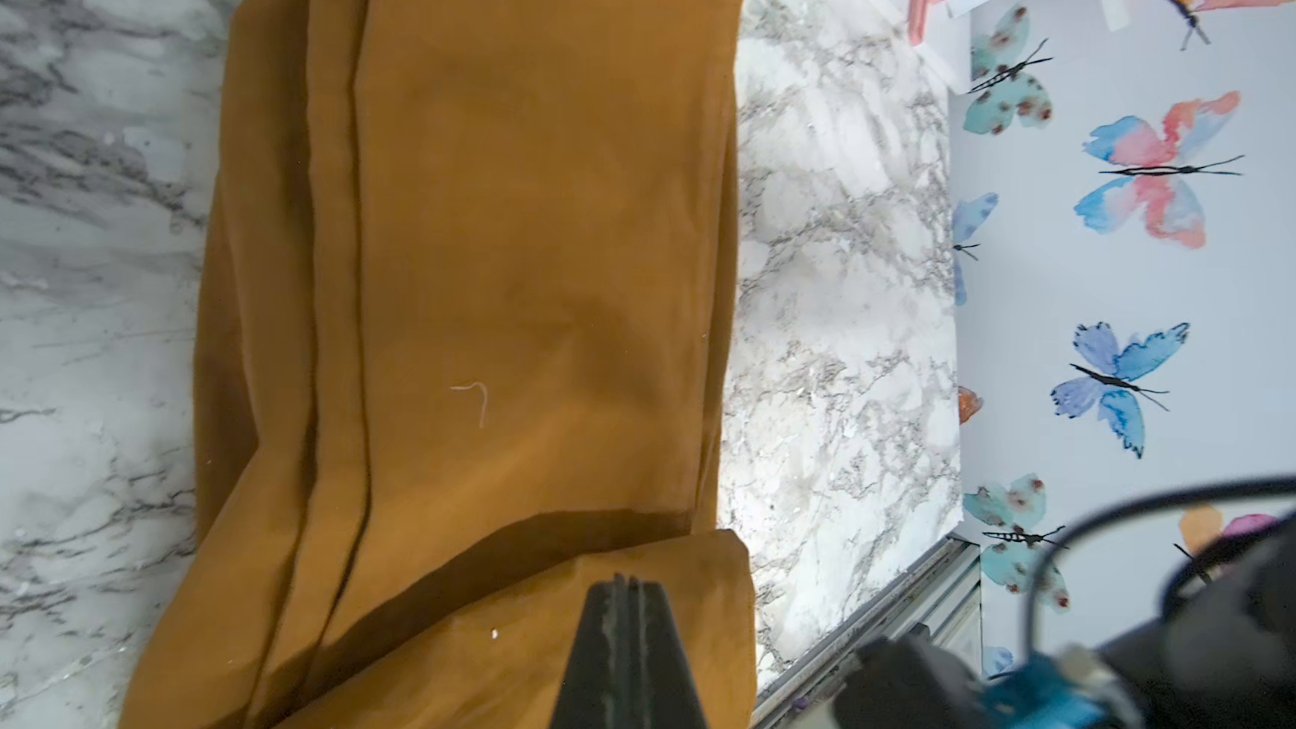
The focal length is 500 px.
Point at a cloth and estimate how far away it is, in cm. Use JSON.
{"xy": [468, 308], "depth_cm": 18.2}
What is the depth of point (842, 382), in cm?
45.0
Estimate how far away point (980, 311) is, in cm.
67.9
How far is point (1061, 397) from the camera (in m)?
0.623
